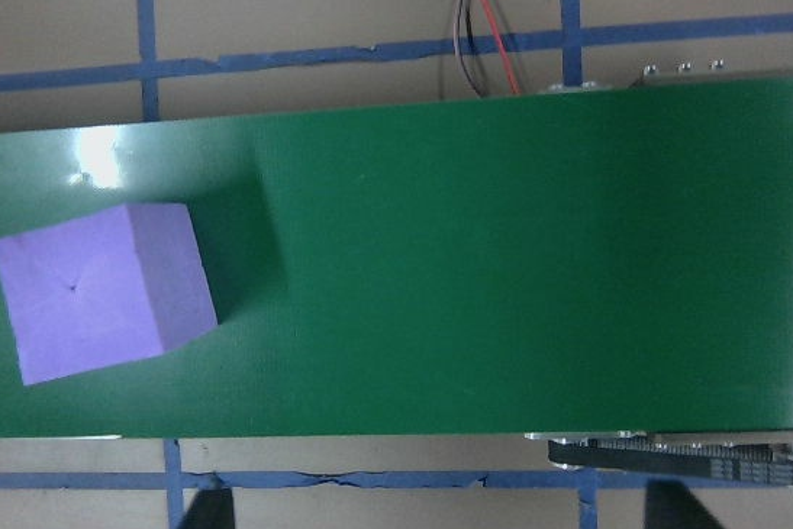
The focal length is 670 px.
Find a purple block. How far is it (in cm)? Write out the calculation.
Location: (102, 289)
Opposite edges: (88, 214), (122, 363)
Apparent size = sqrt((122 - 88)^2 + (363 - 214)^2) = 153 px
Real size: about 6.1 cm
Distance = focal length * real size / apparent size = 670 * 6.1 / 153 = 26.7 cm
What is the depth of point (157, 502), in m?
0.398
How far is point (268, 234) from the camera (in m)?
0.307
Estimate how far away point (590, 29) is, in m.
0.356
